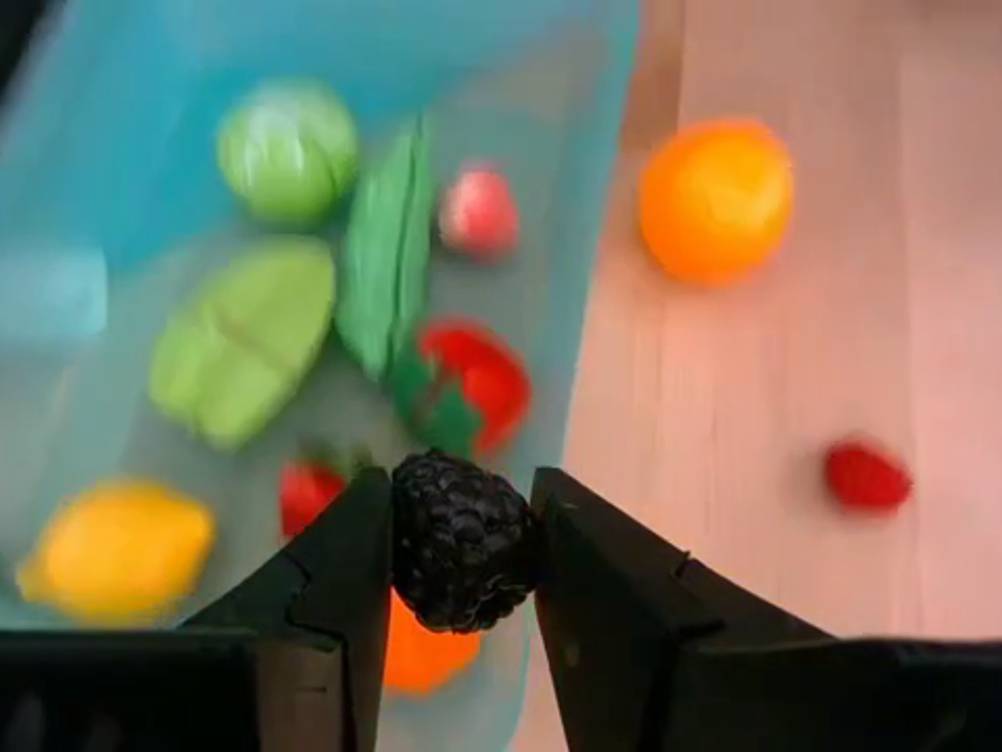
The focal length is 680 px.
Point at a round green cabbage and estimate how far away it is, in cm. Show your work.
Pixel: (287, 153)
Opposite edges: (234, 193), (347, 110)
Size in the image = √((347 - 234)² + (193 - 110)²) = 140 px
Actual size ≈ 5.1 cm
Depth = focal length · actual size / size in the image = 680 · 5.1 / 140 = 24.8 cm
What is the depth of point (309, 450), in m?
0.245
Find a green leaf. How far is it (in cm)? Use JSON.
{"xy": [243, 341], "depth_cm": 21.5}
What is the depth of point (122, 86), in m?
0.259
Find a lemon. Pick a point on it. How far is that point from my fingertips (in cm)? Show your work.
Where the fingertips would meet: pixel (465, 501), depth ≈ 11.0 cm
Lemon: pixel (115, 548), depth ≈ 19.8 cm
Forward = object depth - fingertip depth = 19.8 - 11.0 = 8.8 cm
Right of the fingertips ≈ -9.5 cm
Down from the fingertips ≈ 2.9 cm
Distance = √(forward² + right² + down²) = √(8.8² + (-9.5)² + 2.9²) = 13.3 cm
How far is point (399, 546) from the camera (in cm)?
9.6
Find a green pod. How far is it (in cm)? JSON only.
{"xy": [387, 247], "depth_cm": 24.1}
